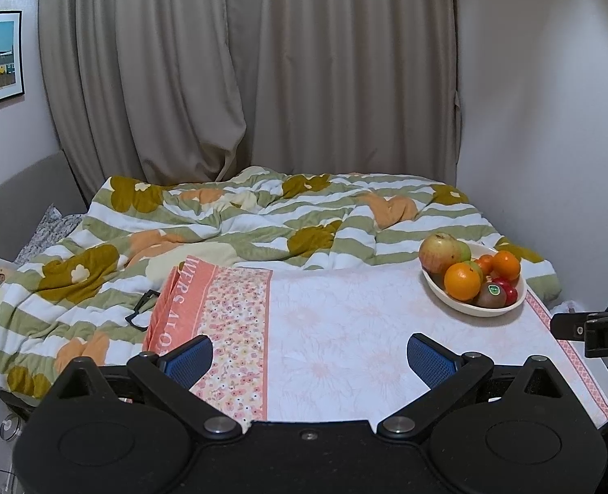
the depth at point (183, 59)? 44.7 inches
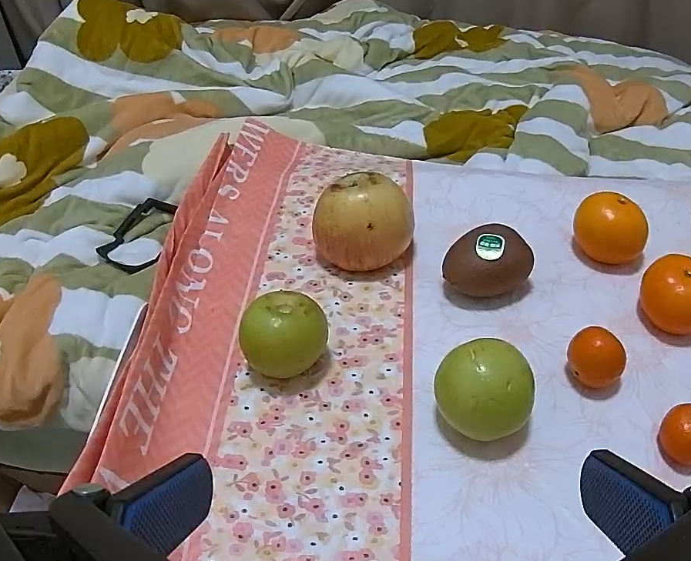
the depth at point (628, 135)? 37.8 inches
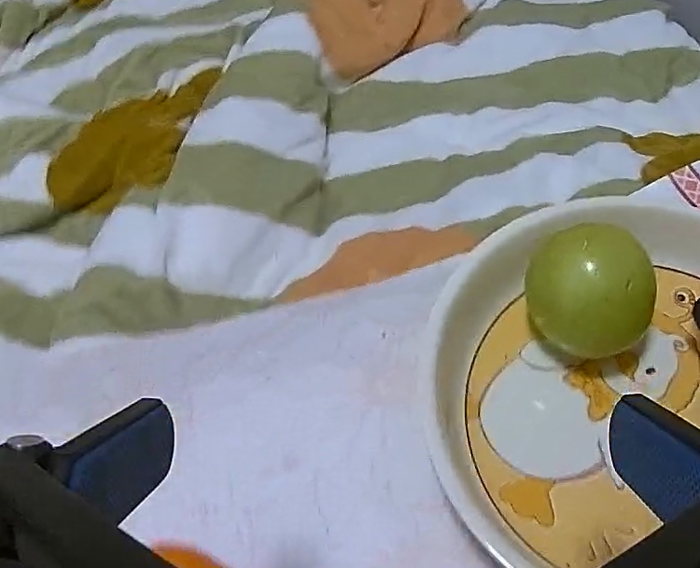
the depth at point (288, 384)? 11.6 inches
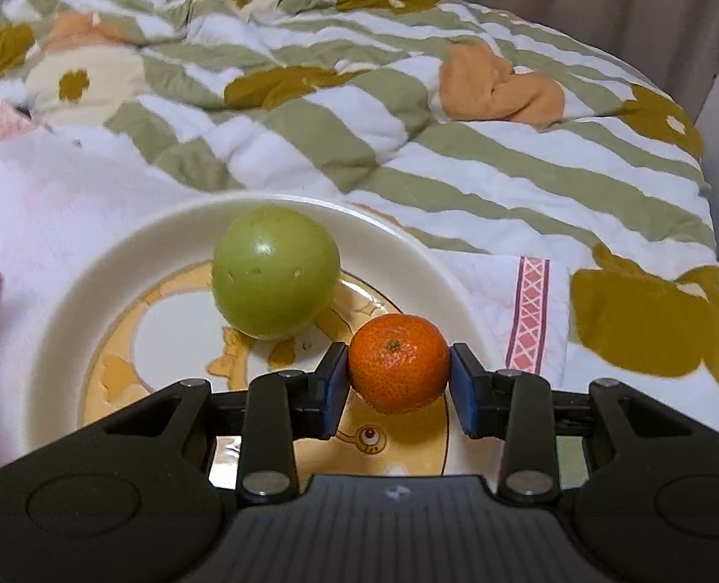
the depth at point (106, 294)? 7.6 inches
